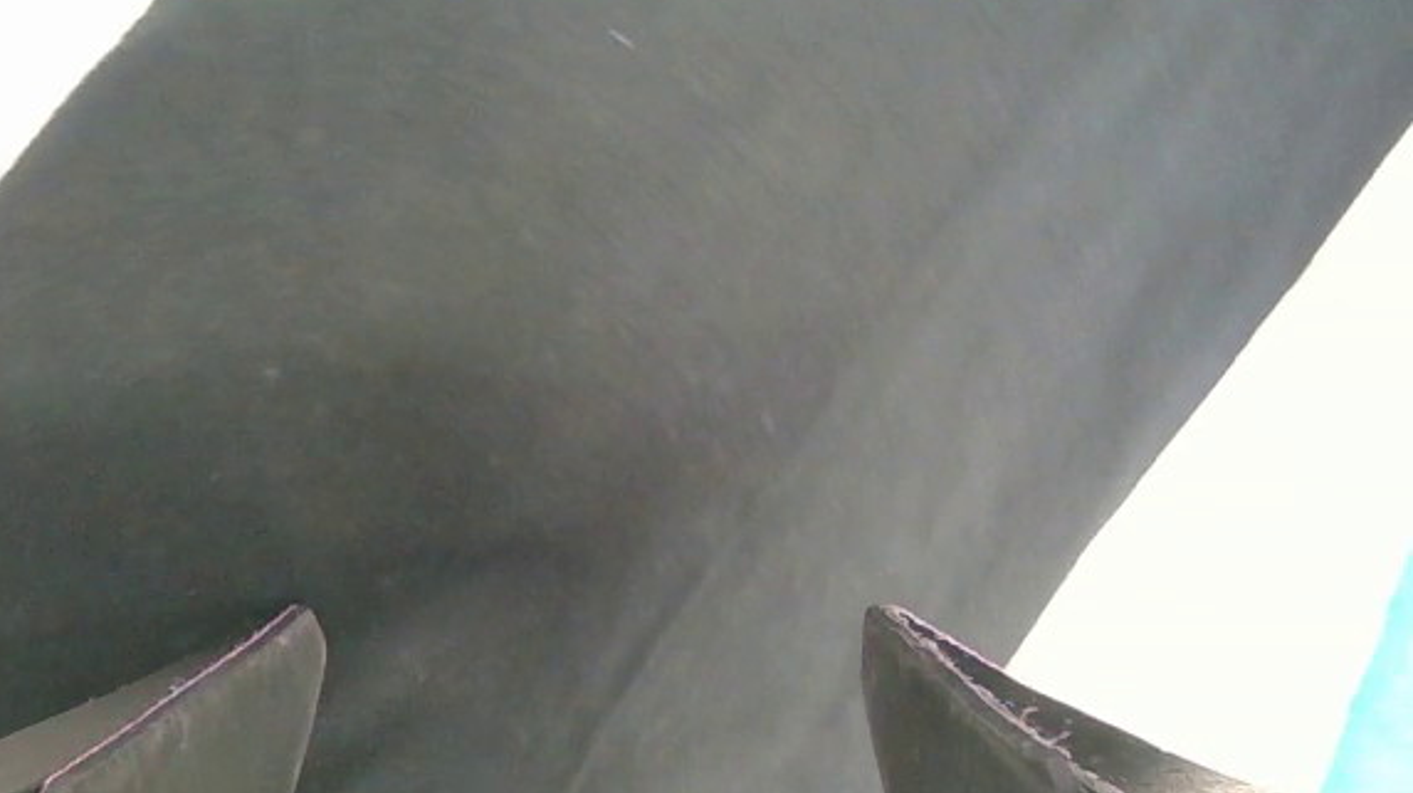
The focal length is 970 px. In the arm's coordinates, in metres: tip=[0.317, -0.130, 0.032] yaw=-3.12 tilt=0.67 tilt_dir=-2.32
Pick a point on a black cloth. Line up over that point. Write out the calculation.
Black cloth: pixel (586, 277)
Where the gripper would land: (531, 569)
Error right in the image ≈ 0.011 m
Error up in the image ≈ 0.049 m
Image right, in the arm's axes = (cos(yaw), sin(yaw)) = (cos(-3.12), sin(-3.12)) = (-1.000, -0.022)
Image up, in the arm's axes = (-sin(yaw), cos(yaw)) = (0.022, -1.000)
Move = error right · image right + error up · image up = 0.011 · (-1.000, -0.022) + 0.049 · (0.022, -1.000) = (-0.010, -0.049) m
Target = tip + move = (0.317, -0.130) + (-0.010, -0.049) = (0.307, -0.179) m
Distance to move = √((-0.010)² + (-0.049)²) = 0.050 m
Lined up before the move (within 0.02 m)? 0.050 ≥ 0.02, so no
